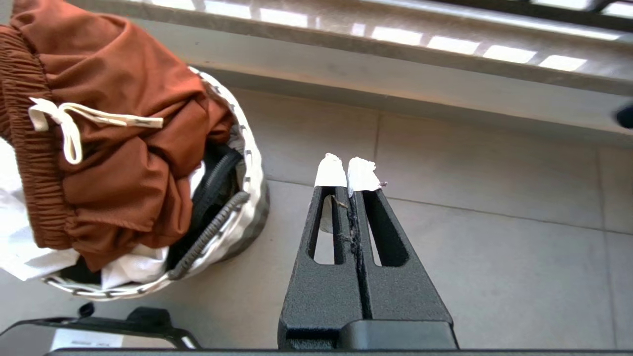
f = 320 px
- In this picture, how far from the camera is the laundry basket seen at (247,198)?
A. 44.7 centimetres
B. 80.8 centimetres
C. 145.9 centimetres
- A. 44.7 centimetres
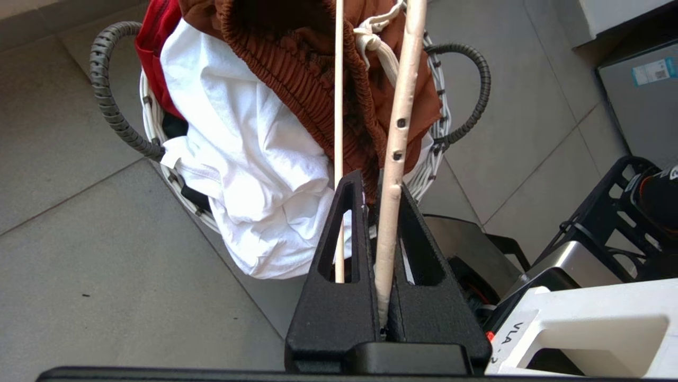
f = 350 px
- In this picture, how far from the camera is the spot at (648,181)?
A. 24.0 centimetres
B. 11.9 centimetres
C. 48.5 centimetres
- C. 48.5 centimetres
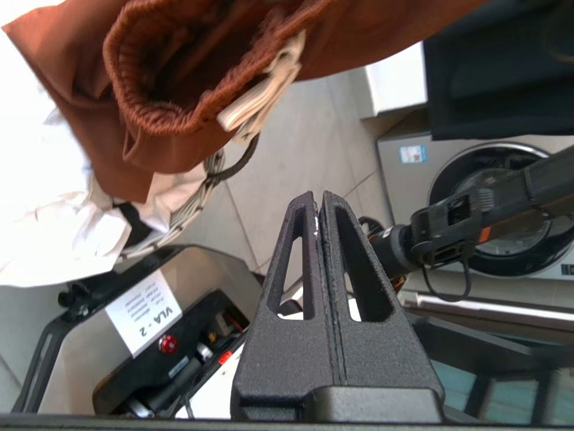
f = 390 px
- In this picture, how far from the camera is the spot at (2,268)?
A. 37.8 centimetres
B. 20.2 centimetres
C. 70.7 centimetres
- A. 37.8 centimetres
